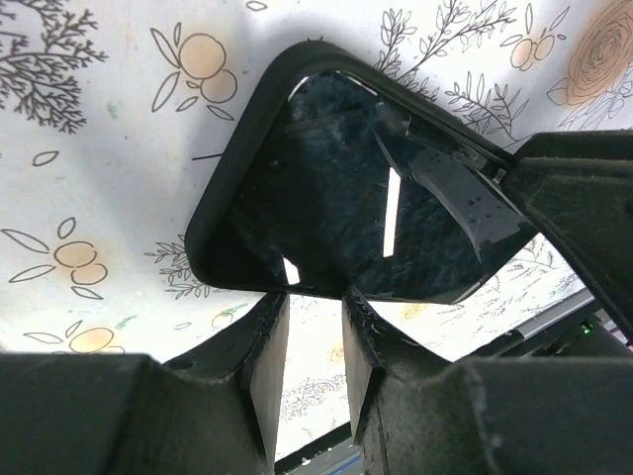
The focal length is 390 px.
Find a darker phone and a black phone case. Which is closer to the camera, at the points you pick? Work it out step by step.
Darker phone: pixel (346, 183), depth ≈ 11.3 cm
Black phone case: pixel (309, 58), depth ≈ 8.8 cm
Compare the depths: 8.8 < 11.3
Answer: black phone case
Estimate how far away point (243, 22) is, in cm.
8.4
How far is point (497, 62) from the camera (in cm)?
12.6
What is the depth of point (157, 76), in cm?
8.4
